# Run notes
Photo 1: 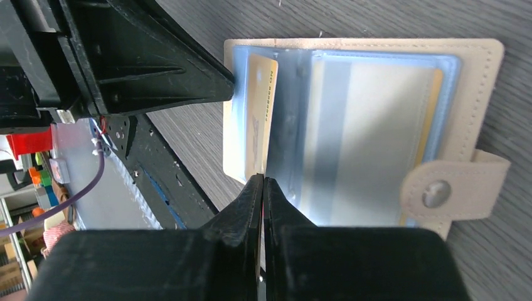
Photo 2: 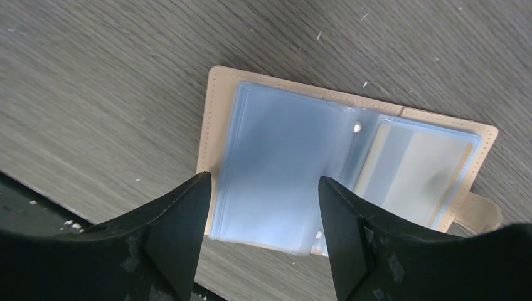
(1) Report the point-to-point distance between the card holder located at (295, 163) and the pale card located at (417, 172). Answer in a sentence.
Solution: I'd say 7.1cm.
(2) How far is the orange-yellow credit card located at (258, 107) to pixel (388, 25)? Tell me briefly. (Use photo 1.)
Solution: Estimated: 7.8cm.
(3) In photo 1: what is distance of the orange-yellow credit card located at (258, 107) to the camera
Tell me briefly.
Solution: Maybe 16.0cm.
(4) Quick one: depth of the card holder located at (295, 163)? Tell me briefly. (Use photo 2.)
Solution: Somewhere near 15.2cm.
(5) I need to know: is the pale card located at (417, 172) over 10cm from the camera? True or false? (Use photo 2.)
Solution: True.
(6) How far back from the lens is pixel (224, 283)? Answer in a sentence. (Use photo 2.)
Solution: Pixel (224, 283) sits about 19.4cm away.
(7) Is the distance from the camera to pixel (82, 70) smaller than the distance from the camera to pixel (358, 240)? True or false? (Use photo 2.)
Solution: False.
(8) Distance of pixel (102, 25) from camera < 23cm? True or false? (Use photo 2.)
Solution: True.
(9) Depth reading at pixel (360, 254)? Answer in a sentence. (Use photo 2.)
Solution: Its depth is about 8.3cm.
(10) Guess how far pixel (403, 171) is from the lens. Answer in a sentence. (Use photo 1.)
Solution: Pixel (403, 171) sits about 12.6cm away.
